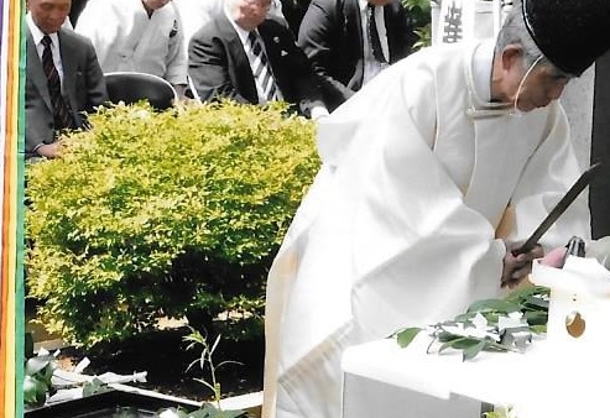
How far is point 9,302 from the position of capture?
426cm

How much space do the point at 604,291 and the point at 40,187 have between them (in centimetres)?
366

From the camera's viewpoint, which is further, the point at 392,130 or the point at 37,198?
the point at 37,198

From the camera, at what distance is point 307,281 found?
5.14 meters

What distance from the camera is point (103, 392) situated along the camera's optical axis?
4856 millimetres

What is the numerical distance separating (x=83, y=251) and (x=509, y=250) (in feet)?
7.86

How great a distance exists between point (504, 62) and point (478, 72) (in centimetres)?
10

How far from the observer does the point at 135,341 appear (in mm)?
7299

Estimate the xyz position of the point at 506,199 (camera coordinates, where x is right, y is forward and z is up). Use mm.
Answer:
(625, 5282, 28)

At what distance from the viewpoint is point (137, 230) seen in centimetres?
669

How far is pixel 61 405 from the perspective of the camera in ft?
15.4

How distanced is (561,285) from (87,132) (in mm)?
3660

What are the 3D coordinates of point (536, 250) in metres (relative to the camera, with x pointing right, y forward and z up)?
(0.68, 5.00, -0.12)

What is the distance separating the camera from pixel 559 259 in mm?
4093

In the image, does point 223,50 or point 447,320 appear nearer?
point 447,320

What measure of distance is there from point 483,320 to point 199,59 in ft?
14.3

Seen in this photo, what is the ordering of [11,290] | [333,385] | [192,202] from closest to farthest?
[11,290], [333,385], [192,202]

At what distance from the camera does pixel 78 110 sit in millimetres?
8116

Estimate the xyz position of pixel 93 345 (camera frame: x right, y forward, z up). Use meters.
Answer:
(-0.87, 7.16, -0.56)

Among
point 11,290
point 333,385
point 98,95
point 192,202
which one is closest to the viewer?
point 11,290

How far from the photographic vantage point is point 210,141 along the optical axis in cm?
689

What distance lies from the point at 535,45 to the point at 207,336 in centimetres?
278

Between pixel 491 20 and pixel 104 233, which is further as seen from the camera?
pixel 491 20
